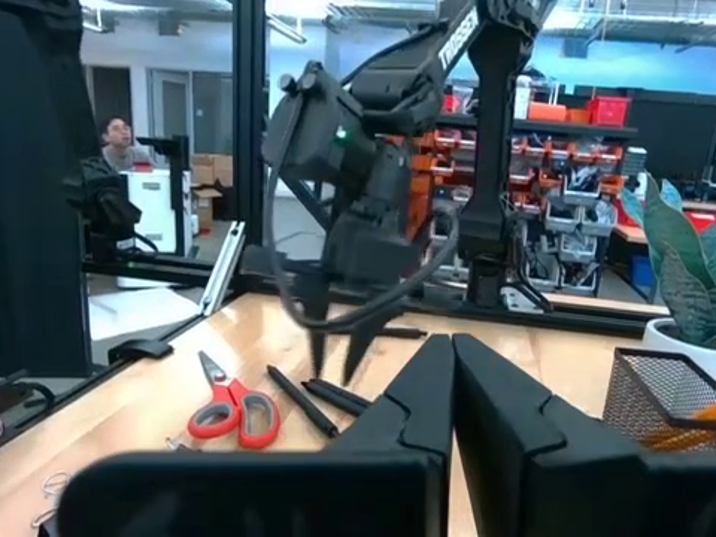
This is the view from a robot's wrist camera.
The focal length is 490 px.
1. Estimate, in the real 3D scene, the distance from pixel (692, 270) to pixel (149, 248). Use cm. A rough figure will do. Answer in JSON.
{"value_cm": 79}
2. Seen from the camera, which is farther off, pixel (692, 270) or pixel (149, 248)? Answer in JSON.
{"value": "pixel (149, 248)"}
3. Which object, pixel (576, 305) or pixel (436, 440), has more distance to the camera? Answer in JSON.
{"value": "pixel (576, 305)"}
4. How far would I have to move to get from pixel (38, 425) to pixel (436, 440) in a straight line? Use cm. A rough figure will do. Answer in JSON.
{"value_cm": 45}
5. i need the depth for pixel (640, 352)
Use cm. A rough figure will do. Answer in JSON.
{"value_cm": 34}
